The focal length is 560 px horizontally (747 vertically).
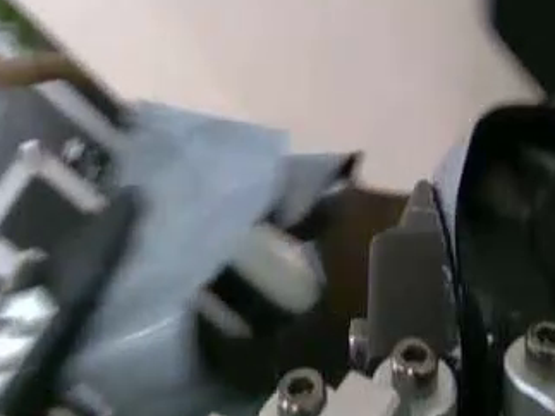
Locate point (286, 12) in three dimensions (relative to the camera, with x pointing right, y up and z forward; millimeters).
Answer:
(9, 138, 531)

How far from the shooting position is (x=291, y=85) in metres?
0.584

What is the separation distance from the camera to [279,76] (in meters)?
0.585

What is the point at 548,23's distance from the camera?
35.5cm

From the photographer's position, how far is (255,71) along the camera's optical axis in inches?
23.46

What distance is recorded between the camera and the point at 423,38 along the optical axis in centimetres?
47.7

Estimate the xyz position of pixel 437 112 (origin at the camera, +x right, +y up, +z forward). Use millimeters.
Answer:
(152, 69, 518)

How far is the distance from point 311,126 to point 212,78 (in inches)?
4.61

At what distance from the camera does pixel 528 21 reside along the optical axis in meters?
0.359

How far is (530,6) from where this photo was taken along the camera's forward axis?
35.5 cm

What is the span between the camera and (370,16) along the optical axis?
490 millimetres

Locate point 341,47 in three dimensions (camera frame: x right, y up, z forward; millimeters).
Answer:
(60, 114, 525)

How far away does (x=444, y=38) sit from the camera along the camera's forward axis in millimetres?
467
